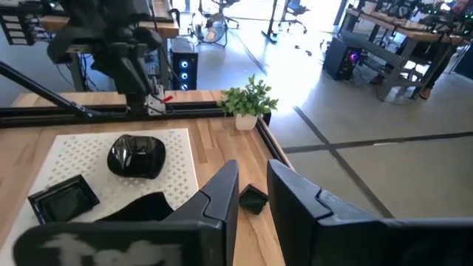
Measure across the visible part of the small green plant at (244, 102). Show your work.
True size ≈ 15.3 cm
Opposite edges: (227, 113), (271, 88)
Apparent size = √((271 - 227)² + (113 - 88)²) = 51 px
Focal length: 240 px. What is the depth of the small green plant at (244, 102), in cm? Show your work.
Depth = focal length · true size / apparent size = 240 · 15.3 / 51 = 72.0 cm
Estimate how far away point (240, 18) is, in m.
4.78
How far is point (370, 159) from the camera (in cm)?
210.2
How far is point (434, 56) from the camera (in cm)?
300.6
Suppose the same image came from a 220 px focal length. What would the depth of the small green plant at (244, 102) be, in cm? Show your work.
Depth = focal length · true size / apparent size = 220 · 15.3 / 51 = 66.0 cm
